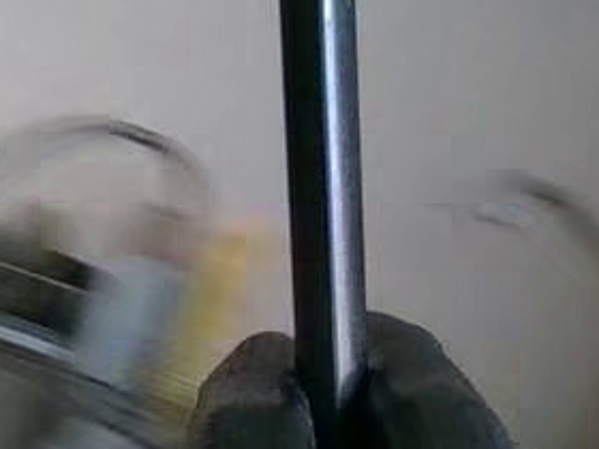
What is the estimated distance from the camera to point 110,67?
36.66 inches

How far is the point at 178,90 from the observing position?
3.074ft

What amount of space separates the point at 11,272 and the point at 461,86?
20.12 inches

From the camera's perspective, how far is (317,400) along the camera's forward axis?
0.080 m

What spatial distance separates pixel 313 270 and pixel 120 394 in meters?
0.813

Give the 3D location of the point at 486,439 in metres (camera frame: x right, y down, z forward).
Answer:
(0.015, 0.017, 0.068)

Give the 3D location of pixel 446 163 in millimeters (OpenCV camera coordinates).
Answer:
(156, -64, 951)

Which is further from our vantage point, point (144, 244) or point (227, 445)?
point (144, 244)

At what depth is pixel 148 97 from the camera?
3.065 ft

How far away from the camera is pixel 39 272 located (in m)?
0.855

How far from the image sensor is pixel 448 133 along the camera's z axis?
3.124ft

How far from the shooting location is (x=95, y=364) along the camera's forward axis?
872mm

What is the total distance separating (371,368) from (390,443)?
15 millimetres

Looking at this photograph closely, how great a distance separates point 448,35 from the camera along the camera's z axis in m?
0.956

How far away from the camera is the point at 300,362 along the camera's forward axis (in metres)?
0.082

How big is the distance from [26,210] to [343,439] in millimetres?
892

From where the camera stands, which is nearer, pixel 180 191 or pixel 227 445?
pixel 227 445

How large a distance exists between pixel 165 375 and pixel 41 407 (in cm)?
14.4

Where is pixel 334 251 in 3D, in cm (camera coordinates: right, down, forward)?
(0.3, 0.3, 8.2)

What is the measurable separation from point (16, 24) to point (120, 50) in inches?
4.48

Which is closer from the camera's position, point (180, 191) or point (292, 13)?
point (292, 13)
